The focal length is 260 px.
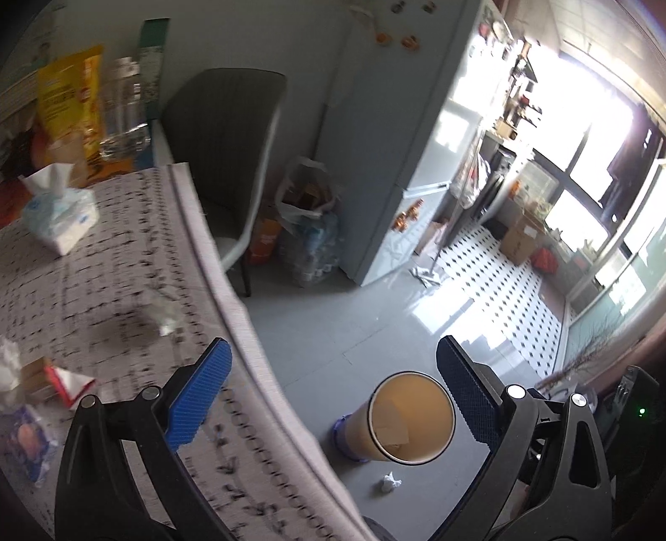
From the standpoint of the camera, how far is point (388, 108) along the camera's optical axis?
79.4cm

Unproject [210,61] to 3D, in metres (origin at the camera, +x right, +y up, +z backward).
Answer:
(-0.423, 0.715, -0.591)

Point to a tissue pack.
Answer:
[59,216]

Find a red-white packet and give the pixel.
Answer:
(66,382)

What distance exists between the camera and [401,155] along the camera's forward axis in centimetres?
85.2

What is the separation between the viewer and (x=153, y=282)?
230 mm

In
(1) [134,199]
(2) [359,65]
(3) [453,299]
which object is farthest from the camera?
(3) [453,299]

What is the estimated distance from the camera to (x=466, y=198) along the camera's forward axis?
1.379 m

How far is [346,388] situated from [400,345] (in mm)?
344

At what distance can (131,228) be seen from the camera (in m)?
0.267

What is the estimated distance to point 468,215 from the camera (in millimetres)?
1580

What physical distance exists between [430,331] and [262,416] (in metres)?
1.214

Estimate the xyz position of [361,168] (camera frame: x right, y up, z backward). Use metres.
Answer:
(0.119, 0.421, -1.002)

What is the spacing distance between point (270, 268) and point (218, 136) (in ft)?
2.295

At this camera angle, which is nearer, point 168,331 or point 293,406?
point 168,331

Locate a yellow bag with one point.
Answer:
(70, 107)

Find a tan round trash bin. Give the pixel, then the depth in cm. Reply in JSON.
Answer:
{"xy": [411, 420], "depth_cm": 65.6}

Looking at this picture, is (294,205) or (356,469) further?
(294,205)

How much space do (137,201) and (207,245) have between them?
162 millimetres

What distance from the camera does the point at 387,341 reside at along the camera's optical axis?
1134 mm

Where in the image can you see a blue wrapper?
(26, 442)

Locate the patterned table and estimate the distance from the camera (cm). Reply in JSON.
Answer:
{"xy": [123, 267], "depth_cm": 22.8}

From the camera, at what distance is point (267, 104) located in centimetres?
55.6
